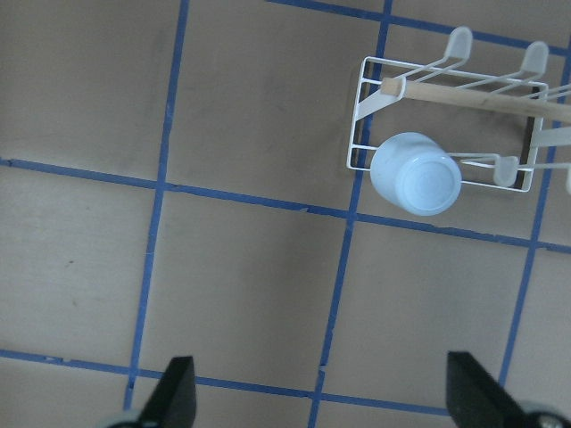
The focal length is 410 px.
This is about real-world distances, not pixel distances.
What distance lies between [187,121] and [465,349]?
45.4 centimetres

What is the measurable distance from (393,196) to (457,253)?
0.651ft

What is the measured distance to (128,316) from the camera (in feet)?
1.696

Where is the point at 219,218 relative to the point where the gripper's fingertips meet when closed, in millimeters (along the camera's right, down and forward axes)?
(-95, -52, 349)

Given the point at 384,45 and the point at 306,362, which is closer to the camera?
the point at 384,45

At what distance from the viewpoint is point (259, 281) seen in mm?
519

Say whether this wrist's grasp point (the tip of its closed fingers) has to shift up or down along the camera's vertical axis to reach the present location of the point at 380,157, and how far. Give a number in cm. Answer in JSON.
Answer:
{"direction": "up", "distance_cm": 11.4}

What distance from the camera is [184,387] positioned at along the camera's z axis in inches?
5.14

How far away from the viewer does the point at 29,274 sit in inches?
19.94

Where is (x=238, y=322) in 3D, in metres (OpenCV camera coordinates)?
(-0.061, 0.137, 0.523)

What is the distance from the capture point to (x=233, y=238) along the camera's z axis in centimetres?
51.2

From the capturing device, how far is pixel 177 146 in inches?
19.63

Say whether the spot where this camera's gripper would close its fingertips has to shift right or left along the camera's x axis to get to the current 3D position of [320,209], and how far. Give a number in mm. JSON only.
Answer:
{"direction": "right", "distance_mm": 29}

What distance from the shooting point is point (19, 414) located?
0.523m

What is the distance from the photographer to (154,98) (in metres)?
0.492

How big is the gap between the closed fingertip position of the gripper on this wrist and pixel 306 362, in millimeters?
395

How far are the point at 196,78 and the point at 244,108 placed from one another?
0.216ft

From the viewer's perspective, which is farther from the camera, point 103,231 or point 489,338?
point 489,338

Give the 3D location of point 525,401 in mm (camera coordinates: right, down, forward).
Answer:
(315, 249, 547)

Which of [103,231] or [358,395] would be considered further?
[358,395]

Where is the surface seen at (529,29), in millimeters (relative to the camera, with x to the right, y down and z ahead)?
(294, -224, 501)

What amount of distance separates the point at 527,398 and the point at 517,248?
0.205 metres

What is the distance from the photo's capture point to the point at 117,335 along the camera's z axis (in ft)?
1.701

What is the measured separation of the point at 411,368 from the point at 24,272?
0.501 metres

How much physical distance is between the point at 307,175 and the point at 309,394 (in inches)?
11.13
